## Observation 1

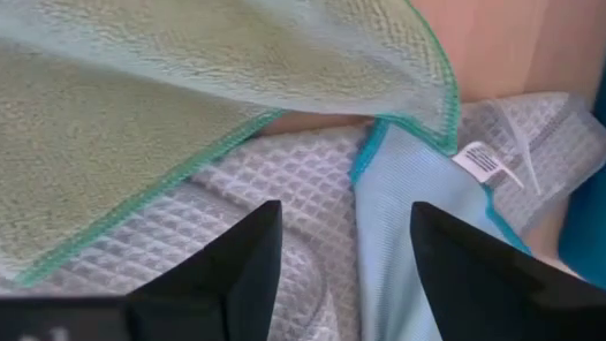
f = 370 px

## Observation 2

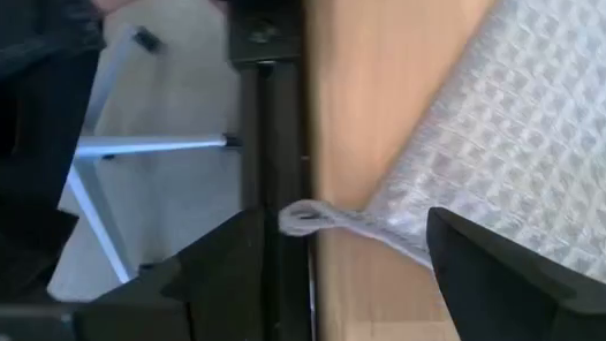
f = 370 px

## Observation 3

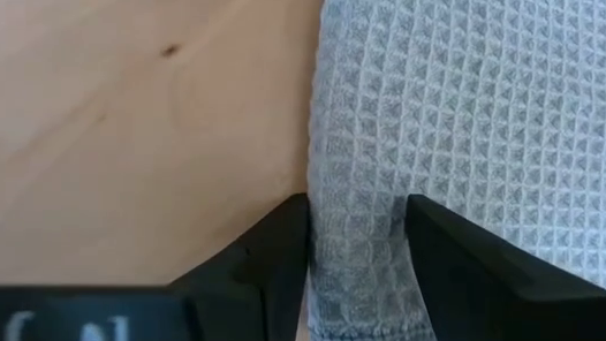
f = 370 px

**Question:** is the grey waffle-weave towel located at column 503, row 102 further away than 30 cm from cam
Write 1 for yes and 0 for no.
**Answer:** 0

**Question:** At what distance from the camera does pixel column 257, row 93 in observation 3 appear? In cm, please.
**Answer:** roughly 9.6 cm

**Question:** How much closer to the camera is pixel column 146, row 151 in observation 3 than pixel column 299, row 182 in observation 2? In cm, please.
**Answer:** 2.8 cm

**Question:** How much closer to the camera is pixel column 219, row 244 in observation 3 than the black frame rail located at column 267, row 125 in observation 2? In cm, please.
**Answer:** 2.5 cm

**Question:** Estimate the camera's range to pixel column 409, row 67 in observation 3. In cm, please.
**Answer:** roughly 10.5 cm

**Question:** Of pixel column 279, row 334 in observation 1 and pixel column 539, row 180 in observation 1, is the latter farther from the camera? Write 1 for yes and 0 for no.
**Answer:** 1

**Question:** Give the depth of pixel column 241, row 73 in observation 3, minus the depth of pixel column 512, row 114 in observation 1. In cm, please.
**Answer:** -10.5 cm

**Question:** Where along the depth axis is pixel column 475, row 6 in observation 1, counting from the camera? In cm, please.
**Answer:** roughly 18.6 cm

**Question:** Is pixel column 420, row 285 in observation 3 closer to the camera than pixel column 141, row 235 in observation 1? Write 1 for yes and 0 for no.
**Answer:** 1

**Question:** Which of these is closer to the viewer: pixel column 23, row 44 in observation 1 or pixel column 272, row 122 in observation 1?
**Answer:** pixel column 23, row 44 in observation 1

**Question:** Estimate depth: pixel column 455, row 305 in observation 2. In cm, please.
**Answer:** roughly 8.5 cm

